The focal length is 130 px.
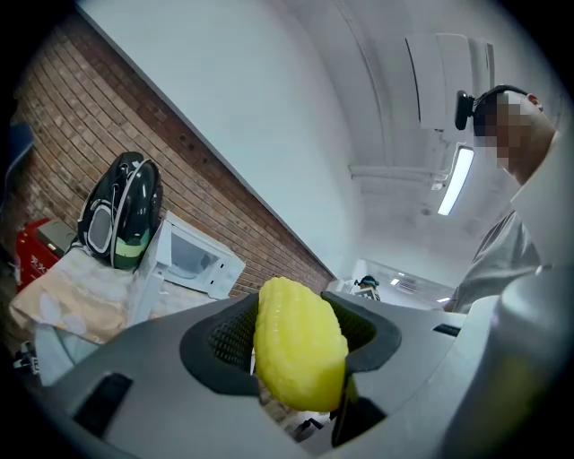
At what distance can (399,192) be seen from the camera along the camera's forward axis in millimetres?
1992

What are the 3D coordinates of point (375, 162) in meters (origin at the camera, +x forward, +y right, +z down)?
(1.808, 1.391, -1.051)

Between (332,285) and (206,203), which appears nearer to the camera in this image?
(206,203)

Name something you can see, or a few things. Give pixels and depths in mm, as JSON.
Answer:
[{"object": "white microwave", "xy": [193, 261], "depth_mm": 681}]

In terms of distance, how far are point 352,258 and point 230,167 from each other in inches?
121.33

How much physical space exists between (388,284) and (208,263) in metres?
6.69

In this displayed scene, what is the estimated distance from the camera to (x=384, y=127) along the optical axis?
1.29 metres

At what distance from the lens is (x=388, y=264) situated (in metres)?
2.45

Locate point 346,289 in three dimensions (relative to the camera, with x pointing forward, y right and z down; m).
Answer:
(2.905, 1.396, 1.432)

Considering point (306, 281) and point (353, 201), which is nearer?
point (306, 281)

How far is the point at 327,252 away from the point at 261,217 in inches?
48.25

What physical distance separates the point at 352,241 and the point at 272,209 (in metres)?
2.38

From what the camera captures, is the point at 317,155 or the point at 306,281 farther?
the point at 306,281

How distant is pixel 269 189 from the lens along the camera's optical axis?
943 mm

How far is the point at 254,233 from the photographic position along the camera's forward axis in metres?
1.11

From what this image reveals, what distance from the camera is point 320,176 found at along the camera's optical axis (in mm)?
1343

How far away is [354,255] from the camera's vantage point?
2.96 metres

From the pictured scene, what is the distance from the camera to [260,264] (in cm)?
124.0
